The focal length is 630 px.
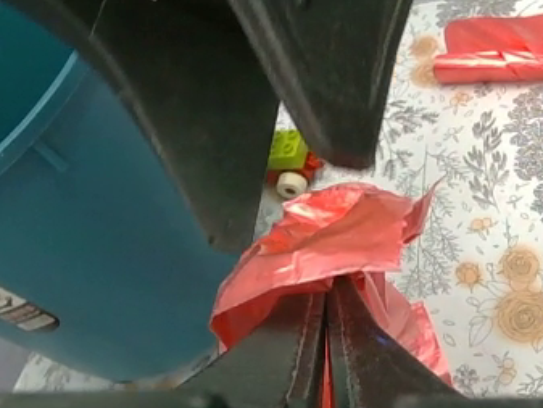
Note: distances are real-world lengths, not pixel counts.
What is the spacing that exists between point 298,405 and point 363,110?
72 millimetres

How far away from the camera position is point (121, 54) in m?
0.203

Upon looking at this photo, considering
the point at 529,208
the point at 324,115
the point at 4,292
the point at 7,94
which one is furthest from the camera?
the point at 7,94

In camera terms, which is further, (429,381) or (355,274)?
(355,274)

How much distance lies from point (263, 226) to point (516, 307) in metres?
0.249

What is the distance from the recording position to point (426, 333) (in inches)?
18.25

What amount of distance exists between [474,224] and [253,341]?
43.4 cm

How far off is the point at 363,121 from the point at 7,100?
1.541 feet

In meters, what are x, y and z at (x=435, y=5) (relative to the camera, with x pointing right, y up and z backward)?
(0.179, 0.216, -0.676)

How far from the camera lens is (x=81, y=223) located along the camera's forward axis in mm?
388

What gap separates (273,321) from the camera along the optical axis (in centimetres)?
10.8

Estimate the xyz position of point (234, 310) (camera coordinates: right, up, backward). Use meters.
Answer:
(-0.007, -0.021, -0.124)

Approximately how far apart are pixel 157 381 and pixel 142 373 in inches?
1.56

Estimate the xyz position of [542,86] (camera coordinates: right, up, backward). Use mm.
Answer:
(243, 106, -547)

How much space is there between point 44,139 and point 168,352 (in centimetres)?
22.2

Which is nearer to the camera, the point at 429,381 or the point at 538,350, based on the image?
the point at 429,381

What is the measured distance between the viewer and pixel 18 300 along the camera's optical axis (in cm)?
40.1

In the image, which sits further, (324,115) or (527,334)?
(527,334)

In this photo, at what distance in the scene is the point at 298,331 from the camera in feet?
0.335

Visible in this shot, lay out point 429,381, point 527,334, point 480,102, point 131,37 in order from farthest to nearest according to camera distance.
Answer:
point 480,102 → point 527,334 → point 131,37 → point 429,381

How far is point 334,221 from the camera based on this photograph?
0.126 meters

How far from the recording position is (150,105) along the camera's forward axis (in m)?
0.201

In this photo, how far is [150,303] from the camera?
45.9 cm
